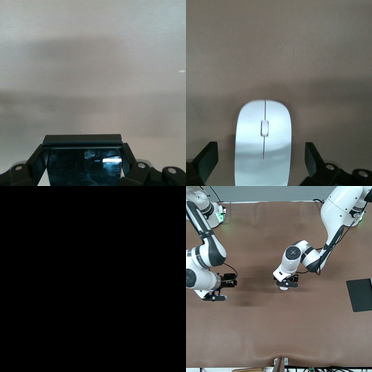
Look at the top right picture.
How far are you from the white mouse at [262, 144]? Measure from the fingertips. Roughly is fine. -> 2 centimetres.
